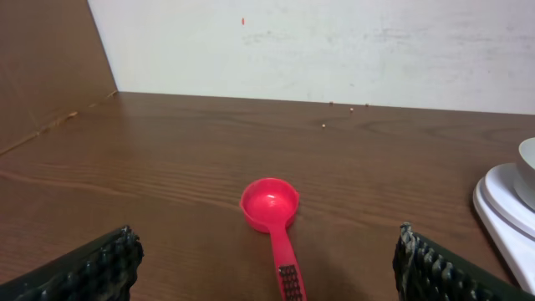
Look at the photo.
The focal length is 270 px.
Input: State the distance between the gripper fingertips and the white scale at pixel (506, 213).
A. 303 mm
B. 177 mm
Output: A. 303 mm
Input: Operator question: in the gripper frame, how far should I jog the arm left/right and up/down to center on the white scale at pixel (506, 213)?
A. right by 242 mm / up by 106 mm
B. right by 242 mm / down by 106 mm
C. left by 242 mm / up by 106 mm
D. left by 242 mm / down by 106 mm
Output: B. right by 242 mm / down by 106 mm
